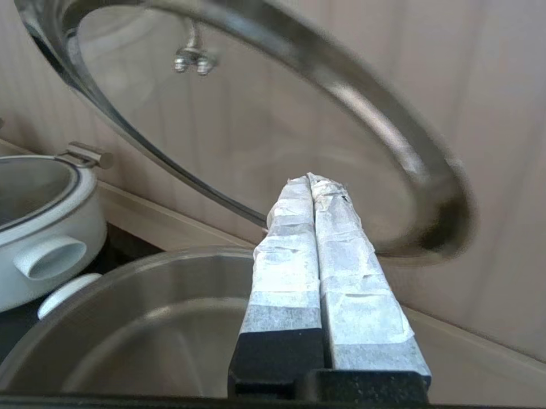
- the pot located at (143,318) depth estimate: 0.416 meters
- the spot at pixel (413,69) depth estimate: 0.357 meters
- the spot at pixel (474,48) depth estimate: 0.321 meters
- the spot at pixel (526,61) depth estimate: 0.303 meters
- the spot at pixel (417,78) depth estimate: 0.360 meters
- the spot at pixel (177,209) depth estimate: 0.718 meters
